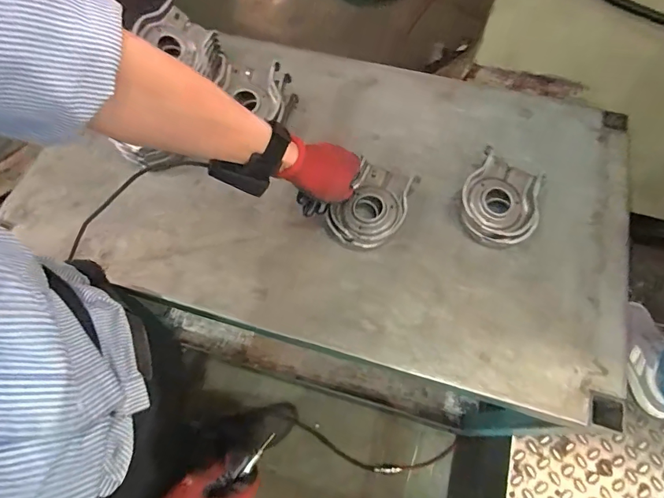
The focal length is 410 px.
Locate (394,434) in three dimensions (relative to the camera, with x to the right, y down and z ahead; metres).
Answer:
(0.177, 0.523, 1.158)

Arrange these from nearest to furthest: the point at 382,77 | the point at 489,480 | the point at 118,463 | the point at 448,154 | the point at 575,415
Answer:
the point at 118,463
the point at 575,415
the point at 448,154
the point at 382,77
the point at 489,480

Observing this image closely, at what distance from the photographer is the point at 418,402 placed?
1060 millimetres

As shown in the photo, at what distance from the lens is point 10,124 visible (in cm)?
28.4

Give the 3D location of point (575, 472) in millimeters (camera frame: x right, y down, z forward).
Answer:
(505, 462, 842)

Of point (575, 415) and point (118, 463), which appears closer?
point (118, 463)

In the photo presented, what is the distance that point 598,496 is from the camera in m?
0.822

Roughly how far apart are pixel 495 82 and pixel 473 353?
1.699 ft

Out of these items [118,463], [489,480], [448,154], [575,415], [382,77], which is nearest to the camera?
[118,463]

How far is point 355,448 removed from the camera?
1155mm

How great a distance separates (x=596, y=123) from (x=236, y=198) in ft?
1.918

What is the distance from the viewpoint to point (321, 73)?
71.3cm

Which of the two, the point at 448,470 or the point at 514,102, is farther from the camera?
the point at 448,470

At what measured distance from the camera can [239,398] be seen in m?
1.209

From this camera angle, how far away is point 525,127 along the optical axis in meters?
0.665

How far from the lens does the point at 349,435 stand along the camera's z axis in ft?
3.833

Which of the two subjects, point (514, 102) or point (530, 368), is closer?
point (530, 368)

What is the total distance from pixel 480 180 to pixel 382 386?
671 millimetres

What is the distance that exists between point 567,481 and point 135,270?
917mm

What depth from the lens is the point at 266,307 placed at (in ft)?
1.787

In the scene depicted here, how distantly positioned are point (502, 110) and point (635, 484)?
80.1 centimetres

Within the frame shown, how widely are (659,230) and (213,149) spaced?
3.923 feet

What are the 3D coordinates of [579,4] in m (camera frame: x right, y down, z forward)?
(0.364, -0.359, 0.598)
